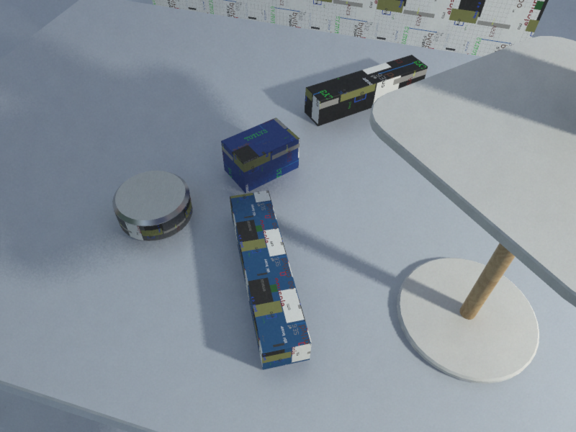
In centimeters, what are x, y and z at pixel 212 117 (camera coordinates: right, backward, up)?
(-10.9, -66.8, 14.3)

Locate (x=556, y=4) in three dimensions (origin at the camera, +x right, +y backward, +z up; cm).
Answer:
(143.9, -246.9, 113.1)

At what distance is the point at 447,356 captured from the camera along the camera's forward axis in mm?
427

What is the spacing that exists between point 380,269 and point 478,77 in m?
0.234

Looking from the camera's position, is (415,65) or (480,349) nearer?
(480,349)

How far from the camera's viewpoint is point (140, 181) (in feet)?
1.740

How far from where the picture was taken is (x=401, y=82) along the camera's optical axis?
68.2cm

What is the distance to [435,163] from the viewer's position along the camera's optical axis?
0.269 meters

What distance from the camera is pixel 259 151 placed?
0.546 metres

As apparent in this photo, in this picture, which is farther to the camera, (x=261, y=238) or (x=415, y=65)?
(x=415, y=65)

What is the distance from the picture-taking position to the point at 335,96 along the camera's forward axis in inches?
24.94

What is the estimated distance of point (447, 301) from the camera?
1.529 ft

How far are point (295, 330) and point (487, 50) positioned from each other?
0.894 meters

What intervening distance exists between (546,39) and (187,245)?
0.392m

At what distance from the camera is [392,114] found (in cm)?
29.9

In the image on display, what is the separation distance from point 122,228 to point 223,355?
0.634 ft

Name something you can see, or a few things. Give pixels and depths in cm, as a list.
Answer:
- can (153, 205): 50.7 cm

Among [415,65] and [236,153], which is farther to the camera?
[415,65]
